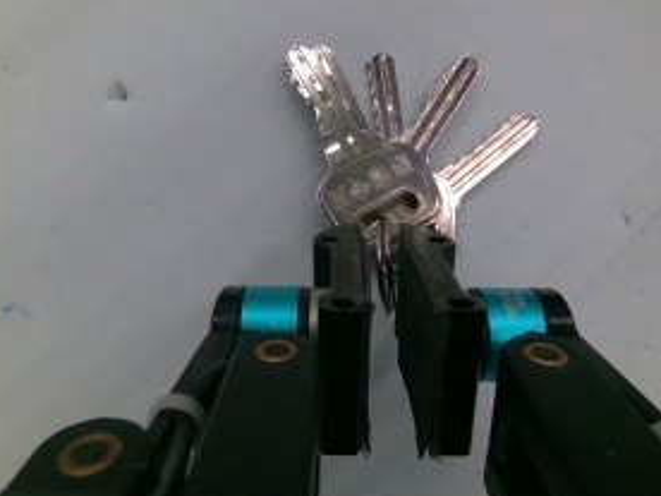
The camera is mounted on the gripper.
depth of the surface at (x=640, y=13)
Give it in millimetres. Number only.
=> 128
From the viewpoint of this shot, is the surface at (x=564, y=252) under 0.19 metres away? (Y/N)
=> Y
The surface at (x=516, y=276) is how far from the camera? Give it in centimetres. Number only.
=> 12
